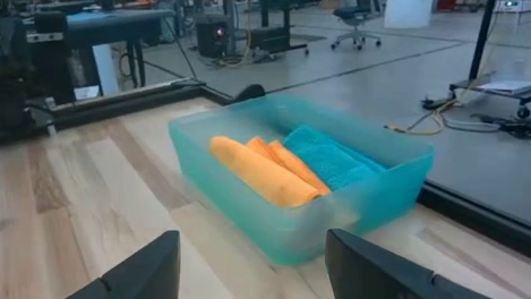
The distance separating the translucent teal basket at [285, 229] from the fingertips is 18.3 cm.
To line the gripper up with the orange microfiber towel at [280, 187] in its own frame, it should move 4.9 cm to the right and 7.2 cm down.
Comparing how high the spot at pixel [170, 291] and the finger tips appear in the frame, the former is lower.
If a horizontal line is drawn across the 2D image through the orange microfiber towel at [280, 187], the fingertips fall below it.
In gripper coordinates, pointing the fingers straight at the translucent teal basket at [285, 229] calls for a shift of 4.3 cm to the right and 8.1 cm down.
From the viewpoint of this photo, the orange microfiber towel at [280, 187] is 34.5 cm away.
